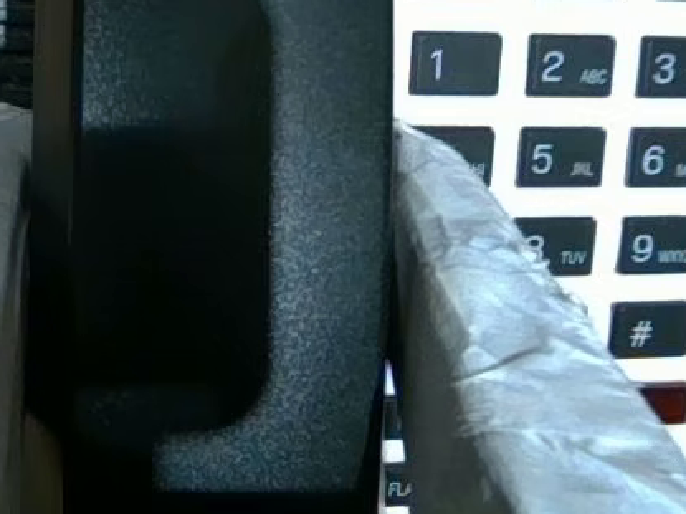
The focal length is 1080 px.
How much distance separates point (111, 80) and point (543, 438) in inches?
1.72

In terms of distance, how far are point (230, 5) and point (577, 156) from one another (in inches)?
3.67

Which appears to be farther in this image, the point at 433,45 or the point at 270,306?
the point at 433,45

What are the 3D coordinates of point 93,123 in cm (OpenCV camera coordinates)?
(-2.1, -1.1, 8.8)

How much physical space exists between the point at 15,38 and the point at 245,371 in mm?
68

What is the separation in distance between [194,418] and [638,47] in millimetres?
108

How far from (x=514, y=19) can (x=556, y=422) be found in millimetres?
99

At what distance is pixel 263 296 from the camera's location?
0.09 m

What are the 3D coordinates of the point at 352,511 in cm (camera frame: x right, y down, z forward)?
(0.0, 2.2, 9.5)

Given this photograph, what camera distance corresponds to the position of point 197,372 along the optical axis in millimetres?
91

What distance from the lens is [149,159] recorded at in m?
0.09

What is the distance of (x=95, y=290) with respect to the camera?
0.09 metres

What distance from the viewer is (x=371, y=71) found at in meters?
0.10

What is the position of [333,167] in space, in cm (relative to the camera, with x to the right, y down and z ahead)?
(-0.1, -0.8, 9.4)

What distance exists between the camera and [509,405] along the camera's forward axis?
0.257ft

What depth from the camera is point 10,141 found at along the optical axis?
0.10 metres

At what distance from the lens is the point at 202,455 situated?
91 millimetres

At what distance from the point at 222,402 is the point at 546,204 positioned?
9.4 cm

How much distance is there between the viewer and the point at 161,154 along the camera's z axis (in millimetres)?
90
